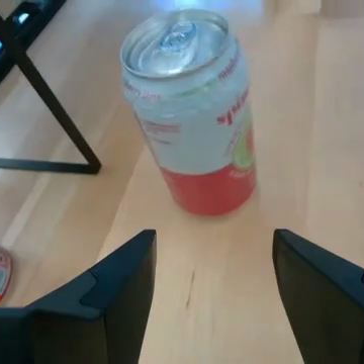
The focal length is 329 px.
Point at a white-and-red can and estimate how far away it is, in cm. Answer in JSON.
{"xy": [195, 111], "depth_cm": 14.8}
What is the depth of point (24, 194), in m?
0.293
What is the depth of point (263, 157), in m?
0.254
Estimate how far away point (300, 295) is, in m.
0.085
